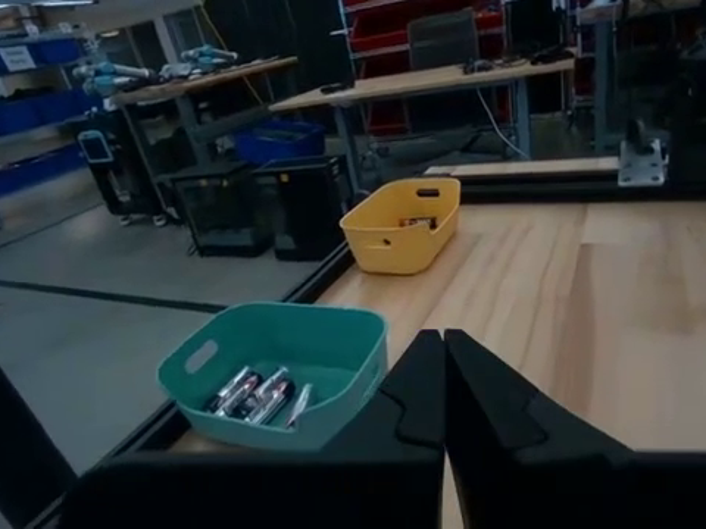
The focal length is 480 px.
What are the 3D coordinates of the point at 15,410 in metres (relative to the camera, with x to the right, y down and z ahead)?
(-0.710, 0.310, 1.060)

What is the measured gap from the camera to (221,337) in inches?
15.53

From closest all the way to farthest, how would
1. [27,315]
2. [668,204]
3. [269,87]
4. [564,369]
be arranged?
1. [564,369]
2. [668,204]
3. [27,315]
4. [269,87]

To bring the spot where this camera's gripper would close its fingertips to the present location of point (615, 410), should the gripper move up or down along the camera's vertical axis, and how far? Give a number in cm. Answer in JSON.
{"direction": "down", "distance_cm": 7.3}

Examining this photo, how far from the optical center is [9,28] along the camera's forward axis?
5028mm

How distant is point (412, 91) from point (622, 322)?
106.92 inches

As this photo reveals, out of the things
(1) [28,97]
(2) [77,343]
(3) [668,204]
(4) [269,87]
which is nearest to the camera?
(3) [668,204]

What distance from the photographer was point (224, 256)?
10.003ft

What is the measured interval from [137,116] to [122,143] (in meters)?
0.264

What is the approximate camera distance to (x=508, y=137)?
3.071 meters

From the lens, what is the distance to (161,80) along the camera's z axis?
3.745m

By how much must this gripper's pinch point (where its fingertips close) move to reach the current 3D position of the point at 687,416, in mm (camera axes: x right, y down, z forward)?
(183, 73, 161)

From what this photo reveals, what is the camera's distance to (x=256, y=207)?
2941 mm

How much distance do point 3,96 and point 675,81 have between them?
233.21 inches

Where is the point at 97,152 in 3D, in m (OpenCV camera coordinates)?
(-1.979, -0.878, 3.886)

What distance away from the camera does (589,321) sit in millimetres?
372

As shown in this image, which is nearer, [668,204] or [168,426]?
[168,426]

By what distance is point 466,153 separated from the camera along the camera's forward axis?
3418mm

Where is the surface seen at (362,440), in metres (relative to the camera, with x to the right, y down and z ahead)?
(0.001, 0.022, 0.059)

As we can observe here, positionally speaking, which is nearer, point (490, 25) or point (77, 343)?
point (77, 343)

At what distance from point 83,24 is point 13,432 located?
533.5 cm

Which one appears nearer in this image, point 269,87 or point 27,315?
point 27,315

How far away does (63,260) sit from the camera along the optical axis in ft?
11.860

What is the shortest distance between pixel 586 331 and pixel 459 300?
0.388 feet

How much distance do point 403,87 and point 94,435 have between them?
237.4cm

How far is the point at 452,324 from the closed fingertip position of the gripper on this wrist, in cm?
31.3

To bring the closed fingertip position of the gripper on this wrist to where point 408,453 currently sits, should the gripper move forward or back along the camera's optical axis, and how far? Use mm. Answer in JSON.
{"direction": "back", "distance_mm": 54}
